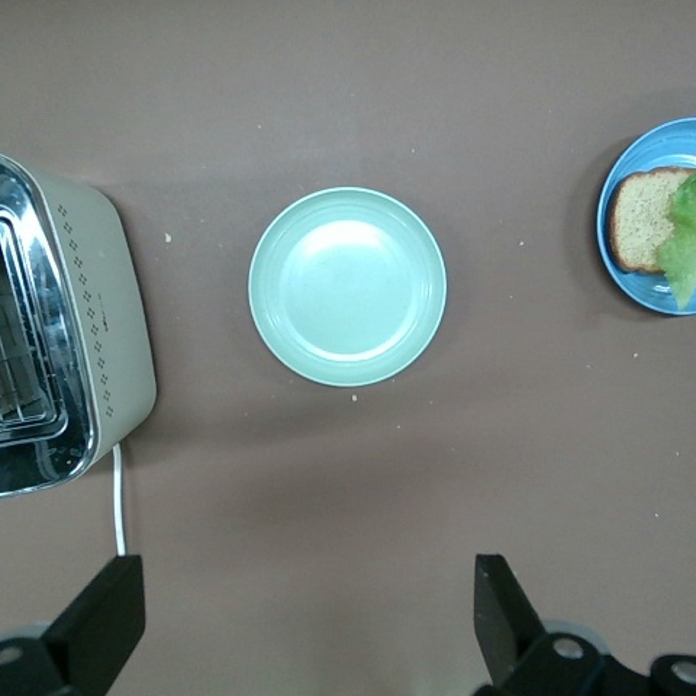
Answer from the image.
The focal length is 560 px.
Question: left/right distance from the fingertips to the mint-green plate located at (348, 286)
Answer: Right: 1 centimeter

Question: What forward distance along the gripper's axis separates the fingertips from the mint-green plate?
Answer: Roughly 43 centimeters

Question: How long is a straight line from the fingertips to the toaster?
Answer: Roughly 36 centimeters

Question: How much up-down offset separates the mint-green plate from the TCP's approach line in the tool frame?
Answer: Up: 10 centimeters

